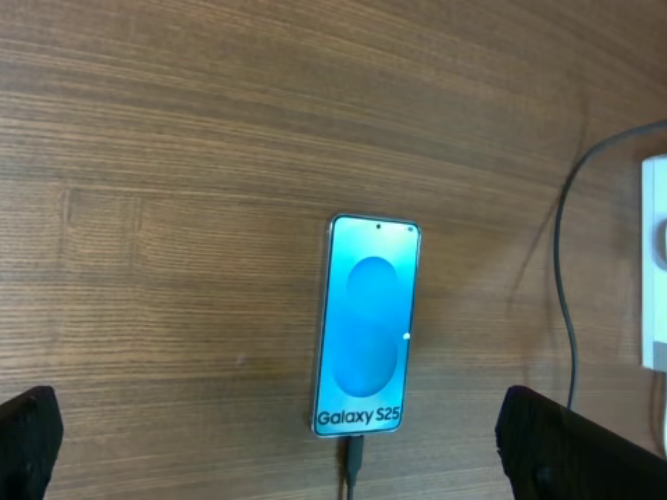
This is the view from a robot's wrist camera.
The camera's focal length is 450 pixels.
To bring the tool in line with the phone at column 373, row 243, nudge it right.
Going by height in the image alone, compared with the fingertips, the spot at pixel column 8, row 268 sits higher.
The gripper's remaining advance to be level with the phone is 8.0 inches.
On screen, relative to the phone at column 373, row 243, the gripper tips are lower.
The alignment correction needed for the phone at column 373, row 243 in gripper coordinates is 2.4 inches to the right and 2.2 inches down.
